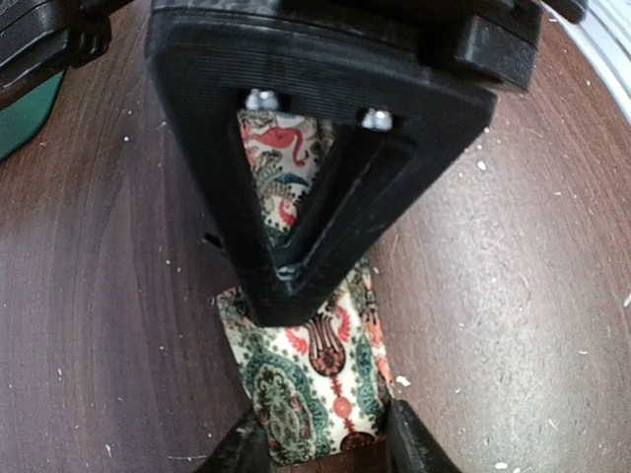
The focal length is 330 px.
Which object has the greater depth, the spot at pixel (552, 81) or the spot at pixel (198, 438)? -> Of the spot at pixel (552, 81) and the spot at pixel (198, 438), the more remote from the camera is the spot at pixel (552, 81).
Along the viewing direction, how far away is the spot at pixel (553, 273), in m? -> The z-distance from the camera to the spot at pixel (553, 273) is 0.105 m.
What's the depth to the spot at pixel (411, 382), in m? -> The z-distance from the camera to the spot at pixel (411, 382) is 0.103 m.
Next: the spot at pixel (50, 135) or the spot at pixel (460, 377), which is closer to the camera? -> The spot at pixel (50, 135) and the spot at pixel (460, 377) differ in depth, and the closer of them is the spot at pixel (460, 377).
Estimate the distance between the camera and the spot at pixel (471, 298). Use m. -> From where the picture was taken, the spot at pixel (471, 298) is about 0.108 m away.
